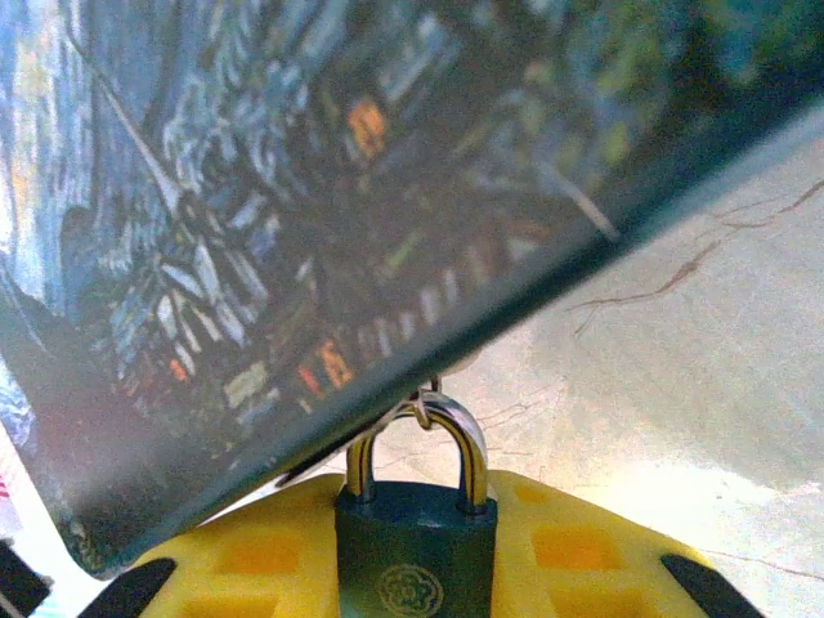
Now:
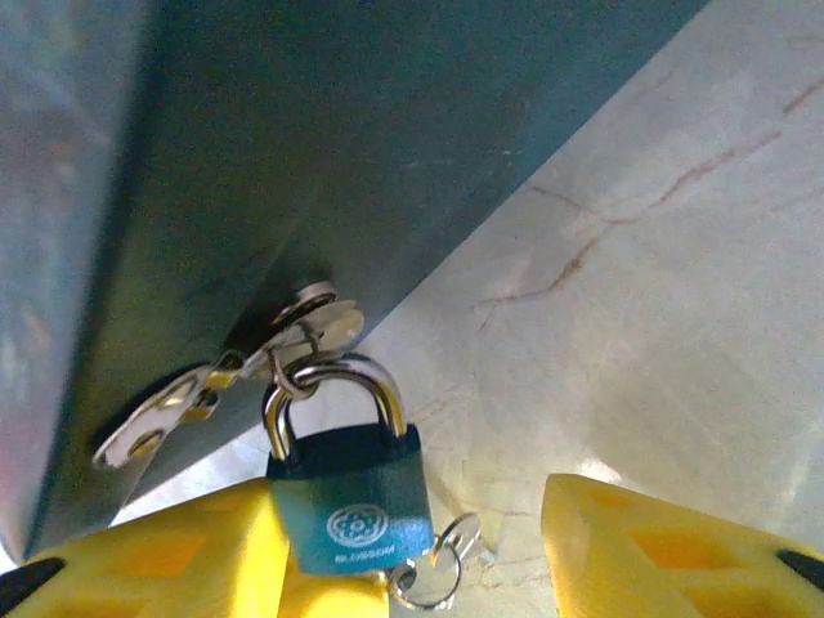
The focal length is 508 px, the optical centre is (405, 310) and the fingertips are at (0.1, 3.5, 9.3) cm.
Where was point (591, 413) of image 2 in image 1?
[694, 418]
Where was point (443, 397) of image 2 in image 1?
[526, 400]
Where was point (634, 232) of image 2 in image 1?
[760, 236]
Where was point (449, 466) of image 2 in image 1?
[525, 472]
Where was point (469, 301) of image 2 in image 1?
[567, 305]
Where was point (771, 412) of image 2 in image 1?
out of view
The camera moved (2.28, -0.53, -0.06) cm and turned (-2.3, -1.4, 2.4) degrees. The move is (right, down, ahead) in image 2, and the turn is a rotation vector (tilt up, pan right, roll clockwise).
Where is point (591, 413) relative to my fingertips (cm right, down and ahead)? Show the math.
Same point in image 1: (694, 418)
Lens distortion: small
With the camera's turn undone = (694, 418) rotated by (2.3, 1.4, -2.4) degrees = (712, 386)
Shift in x = 712 − 591 = 121 px
Pixels from centre = 712 − 405 = 307 px
Depth = (focal length × move right − pixels from centre × move ahead) ÷ shift = (508 × 2.28 − 307 × (-0.06)) ÷ 121 = (1158.24 − (-18.42)) ÷ 121 = 1176.66 ÷ 121 = 9.7 cm
Right of the camera = (x − centre x) × depth ÷ focal length = (591 − 405) × 9.7 ÷ 508 = 3.6 cm
Down from the camera = (y − centre y) × depth ÷ focal length = (413 − 310) × 9.7 ÷ 508 = 2.0 cm
From the fingertips = (right, down, depth) − fingertips = (3.6, 2.0, 9.7) − (0.1, 3.5, 9.3) = (3.5, -1.5, 0.4) cm
Between the fingers? maybe
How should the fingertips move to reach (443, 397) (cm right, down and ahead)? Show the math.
Same point in image 1: (526, 400)
Lens distortion: small
With the camera's turn undone = (526, 400) rotated by (2.3, 1.4, -2.4) degrees = (542, 374)
Shift in x = 542 − 443 = 99 px
Pixels from centre = 542 − 405 = 137 px
Depth = (focal length × move right − pixels from centre × move ahead) ÷ shift = (508 × 2.28 − 137 × (-0.06)) ÷ 99 = (1158.24 − (-8.22)) ÷ 99 = 1166.46 ÷ 99 = 11.8 cm
Right of the camera = (x − centre x) × depth ÷ focal length = (443 − 405) × 11.8 ÷ 508 = 0.9 cm
Down from the camera = (y − centre y) × depth ÷ focal length = (397 − 310) × 11.8 ÷ 508 = 2.0 cm
From the fingertips = (right, down, depth) − fingertips = (0.9, 2.0, 11.8) − (0.1, 3.5, 9.3) = (0.8, -1.5, 2.5) cm
Between the fingers? no
